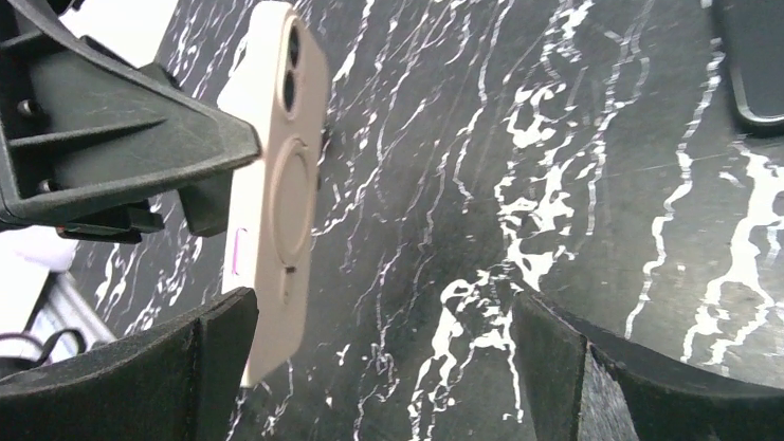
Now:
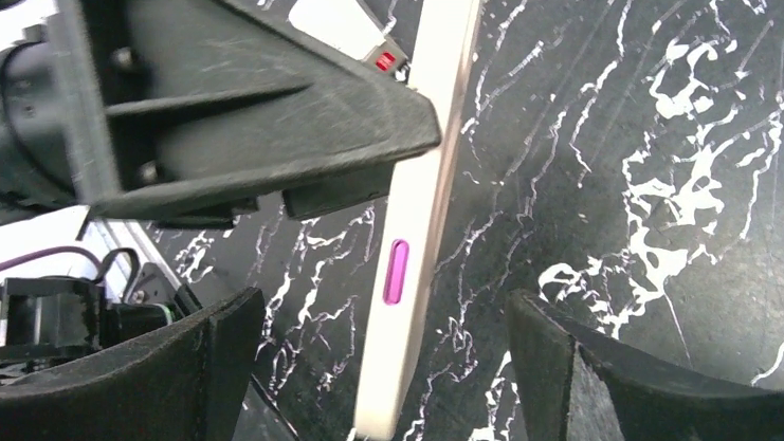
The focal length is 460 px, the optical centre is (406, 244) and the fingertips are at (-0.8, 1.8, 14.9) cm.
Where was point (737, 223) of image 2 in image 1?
[584, 224]
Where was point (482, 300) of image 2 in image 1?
[398, 323]
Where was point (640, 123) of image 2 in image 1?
[503, 154]
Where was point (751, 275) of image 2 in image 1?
[599, 264]
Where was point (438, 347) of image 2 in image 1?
[365, 372]
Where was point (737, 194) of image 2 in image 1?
[581, 200]
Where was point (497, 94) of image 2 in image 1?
[394, 145]
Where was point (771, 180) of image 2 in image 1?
[603, 186]
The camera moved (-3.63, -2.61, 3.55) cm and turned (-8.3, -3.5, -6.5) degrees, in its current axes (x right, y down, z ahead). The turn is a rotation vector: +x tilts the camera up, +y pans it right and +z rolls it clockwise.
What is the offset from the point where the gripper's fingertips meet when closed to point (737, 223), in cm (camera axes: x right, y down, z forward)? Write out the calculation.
In image 1: (584, 224)
Lens distortion: small
Without the rotation = (584, 224) rotated by (8.3, 3.5, 6.5) degrees = (625, 178)
Parallax in x = 625 - 737 = -112 px
Pixels from centre = 625 - 406 = 219 px
Depth = (focal length * move right - pixels from centre * move ahead) / parallax = (460 * (-3.63) - 219 * 3.55) / (-112) = (-1669.8 - 777.45) / (-112) = -2447.25 / (-112) = 21.9 cm
Right of the camera ≈ 16.0 cm
Down from the camera ≈ -1.0 cm
Offset = (right, down, depth) - fingertips = (16.0, -1.0, 21.9) - (-0.8, 1.8, 14.9) = (16.8, -2.8, 7.0) cm
Between the fingers? no
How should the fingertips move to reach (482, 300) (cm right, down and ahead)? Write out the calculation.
In image 1: (398, 323)
Lens distortion: small
Without the rotation = (398, 323) rotated by (8.3, 3.5, 6.5) degrees = (421, 256)
Parallax in x = 421 - 482 = -61 px
Pixels from centre = 421 - 406 = 15 px
Depth = (focal length * move right - pixels from centre * move ahead) / parallax = (460 * (-3.63) - 15 * 3.55) / (-61) = (-1669.8 - 53.25) / (-61) = -1723.05 / (-61) = 28.2 cm
Right of the camera = (x - centre x) * depth / focal length = (482 - 406) * 28.2 / 460 = 4.7 cm
Down from the camera = (y - centre y) * depth / focal length = (300 - 244) * 28.2 / 460 = 3.4 cm
Offset = (right, down, depth) - fingertips = (4.7, 3.4, 28.2) - (-0.8, 1.8, 14.9) = (5.5, 1.6, 13.3) cm
Between the fingers? no
